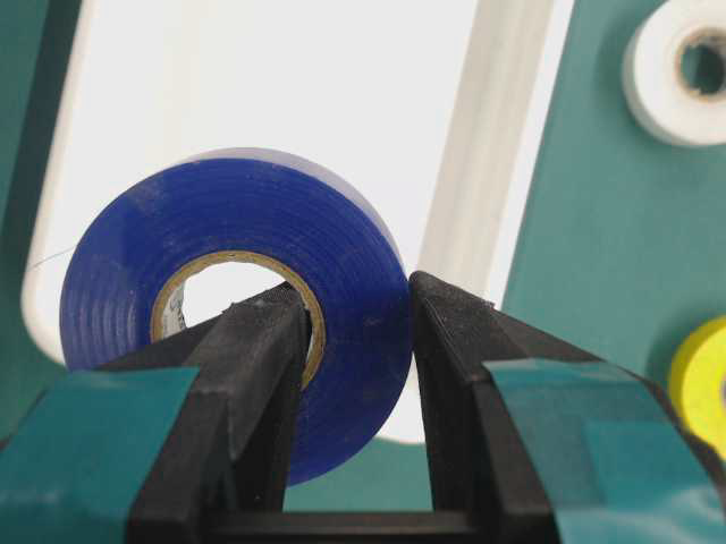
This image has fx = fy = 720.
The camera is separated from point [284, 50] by 15.1 in.
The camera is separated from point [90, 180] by 14.3 in.
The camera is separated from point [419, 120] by 15.1 in.
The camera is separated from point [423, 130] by 15.1 in.
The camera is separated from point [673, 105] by 14.3 in.
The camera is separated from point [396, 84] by 15.1 in.
